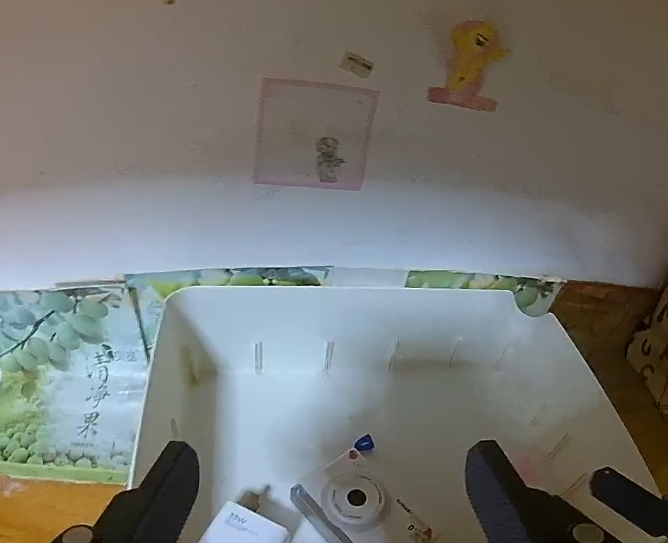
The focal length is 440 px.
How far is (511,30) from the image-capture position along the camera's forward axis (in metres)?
0.240

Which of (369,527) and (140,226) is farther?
(140,226)

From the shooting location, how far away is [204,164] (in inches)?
10.39

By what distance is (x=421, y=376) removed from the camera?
379 millimetres

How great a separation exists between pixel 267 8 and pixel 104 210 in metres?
0.167

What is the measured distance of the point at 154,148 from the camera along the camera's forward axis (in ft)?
0.825

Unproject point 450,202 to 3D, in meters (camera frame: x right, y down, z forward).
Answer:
(0.084, -0.052, 0.308)

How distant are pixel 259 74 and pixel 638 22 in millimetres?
290

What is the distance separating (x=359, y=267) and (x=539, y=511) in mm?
258

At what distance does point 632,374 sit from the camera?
1.362 ft

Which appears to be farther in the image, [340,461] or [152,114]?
[340,461]

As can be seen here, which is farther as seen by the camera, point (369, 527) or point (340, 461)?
point (340, 461)

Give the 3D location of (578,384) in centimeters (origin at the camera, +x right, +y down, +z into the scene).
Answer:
(19.2, 8.2, 29.3)

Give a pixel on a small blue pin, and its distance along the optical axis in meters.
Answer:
[364,443], 0.308 meters

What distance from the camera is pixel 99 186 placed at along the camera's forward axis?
0.838ft

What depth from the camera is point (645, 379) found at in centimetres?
40.2

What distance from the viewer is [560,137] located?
289mm

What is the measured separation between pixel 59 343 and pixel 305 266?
0.719 feet
